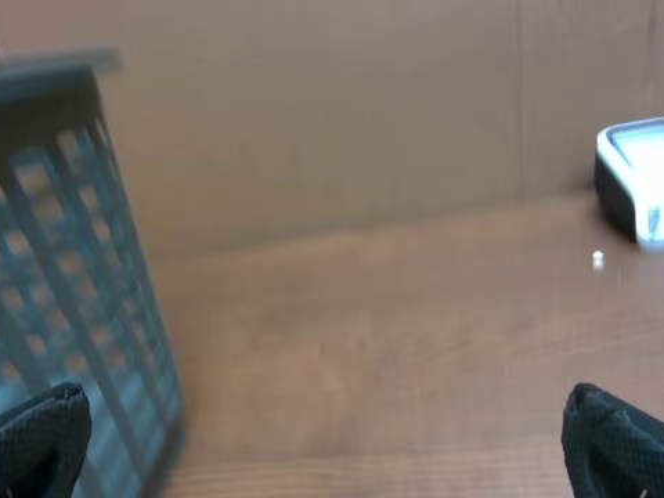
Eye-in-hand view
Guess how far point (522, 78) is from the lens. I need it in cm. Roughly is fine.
55
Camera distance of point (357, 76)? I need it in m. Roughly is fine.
0.56
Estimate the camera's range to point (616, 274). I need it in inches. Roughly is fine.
17
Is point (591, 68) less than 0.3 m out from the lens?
No
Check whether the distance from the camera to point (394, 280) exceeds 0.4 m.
Yes
